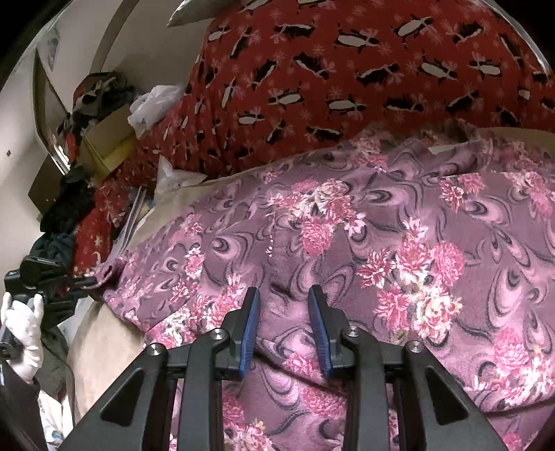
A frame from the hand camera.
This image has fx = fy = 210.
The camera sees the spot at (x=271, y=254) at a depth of 13.7 centimetres.
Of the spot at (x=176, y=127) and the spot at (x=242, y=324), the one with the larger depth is the spot at (x=176, y=127).
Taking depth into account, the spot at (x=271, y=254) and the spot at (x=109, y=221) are 80.8 centimetres apart.
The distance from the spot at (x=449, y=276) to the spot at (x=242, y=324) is 10.1 centimetres.
